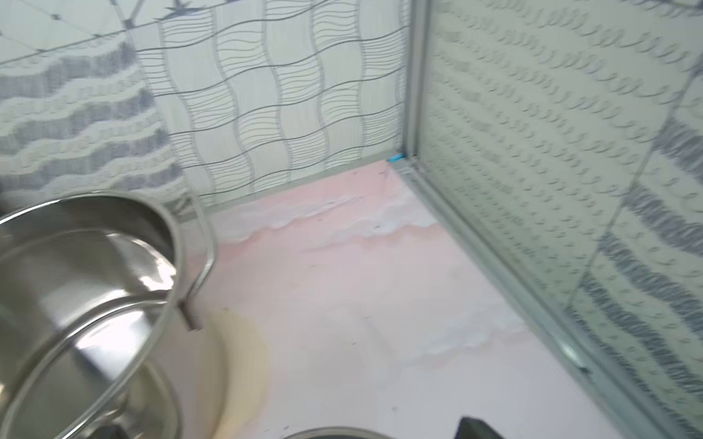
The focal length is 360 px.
1. How far is pixel (386,302) from pixel (17,21)? I need it in inches. Round it. Spell it out.
twenty-one inches
2. Which object lies further away from the lens, pixel (581,188) or pixel (233,76)?
pixel (233,76)
3. Pixel (117,267) and pixel (239,213): distance? I need it in inches. Round it. Spell it out.
eight inches
4. What's the z-distance of pixel (652,121) from the camera? I need it in inches. Round it. Spell it out.
fourteen inches
5. I'm trying to figure out how much farther back pixel (239,213) is than pixel (17,21). Any idea? I need it in inches. Round it. Spell it out.
eight inches
6. What is the direct line distance between pixel (233,76) and pixel (652,121)? I need it in inches. Round it. Spell it out.
eighteen inches
